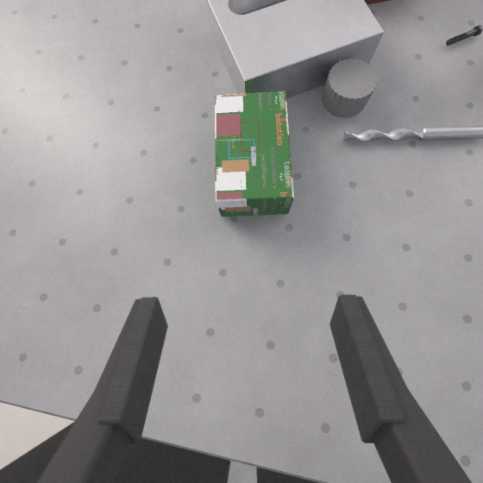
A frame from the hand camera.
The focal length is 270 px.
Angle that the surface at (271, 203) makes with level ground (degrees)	89°
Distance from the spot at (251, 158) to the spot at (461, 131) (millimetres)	140 millimetres
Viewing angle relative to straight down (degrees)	13°
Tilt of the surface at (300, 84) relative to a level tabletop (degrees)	90°
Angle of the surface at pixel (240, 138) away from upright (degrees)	90°
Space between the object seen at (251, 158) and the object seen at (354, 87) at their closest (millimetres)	32 millimetres
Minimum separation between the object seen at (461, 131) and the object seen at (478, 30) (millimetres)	69 millimetres
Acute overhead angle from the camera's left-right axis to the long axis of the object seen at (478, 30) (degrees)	23°
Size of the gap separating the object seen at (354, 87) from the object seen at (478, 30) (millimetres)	72 millimetres
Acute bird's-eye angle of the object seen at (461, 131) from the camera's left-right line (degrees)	0°
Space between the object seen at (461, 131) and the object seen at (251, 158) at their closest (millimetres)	41 millimetres
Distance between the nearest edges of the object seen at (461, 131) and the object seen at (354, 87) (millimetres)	14 millimetres
